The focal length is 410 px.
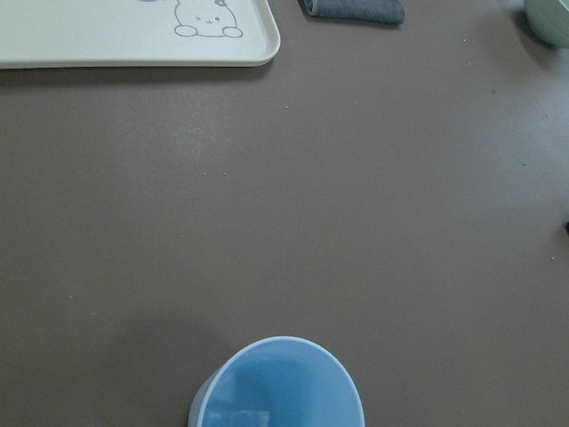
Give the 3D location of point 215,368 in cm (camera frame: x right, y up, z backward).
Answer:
(-4.2, -9.3, -25.3)

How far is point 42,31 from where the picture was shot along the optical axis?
292 millimetres

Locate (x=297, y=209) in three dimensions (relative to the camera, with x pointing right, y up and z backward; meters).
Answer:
(0.010, 0.005, -0.318)

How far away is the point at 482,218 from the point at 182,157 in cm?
28.0

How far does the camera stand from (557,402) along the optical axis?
13.46 inches

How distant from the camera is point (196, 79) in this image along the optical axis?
32.9 cm

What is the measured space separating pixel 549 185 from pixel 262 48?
0.342 metres

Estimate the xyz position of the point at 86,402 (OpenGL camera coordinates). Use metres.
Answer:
(-0.107, -0.100, -0.222)

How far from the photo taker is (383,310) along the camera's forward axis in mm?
313

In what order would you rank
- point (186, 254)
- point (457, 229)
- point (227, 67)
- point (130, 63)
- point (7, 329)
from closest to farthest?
point (7, 329) → point (186, 254) → point (130, 63) → point (227, 67) → point (457, 229)

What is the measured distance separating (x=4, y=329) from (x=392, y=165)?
310mm

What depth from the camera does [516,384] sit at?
1.092ft

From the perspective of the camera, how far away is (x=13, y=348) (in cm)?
21.9

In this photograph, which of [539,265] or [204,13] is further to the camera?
[539,265]

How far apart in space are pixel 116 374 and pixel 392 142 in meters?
0.293

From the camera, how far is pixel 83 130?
27.8 cm

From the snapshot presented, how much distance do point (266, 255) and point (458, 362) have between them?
6.80 inches

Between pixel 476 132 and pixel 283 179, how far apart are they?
0.788ft

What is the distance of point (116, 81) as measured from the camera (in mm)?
302

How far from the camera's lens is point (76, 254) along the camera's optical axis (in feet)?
0.813

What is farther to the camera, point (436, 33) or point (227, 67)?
point (436, 33)

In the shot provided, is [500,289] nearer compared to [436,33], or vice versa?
[500,289]

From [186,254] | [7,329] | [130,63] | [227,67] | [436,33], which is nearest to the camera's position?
[7,329]
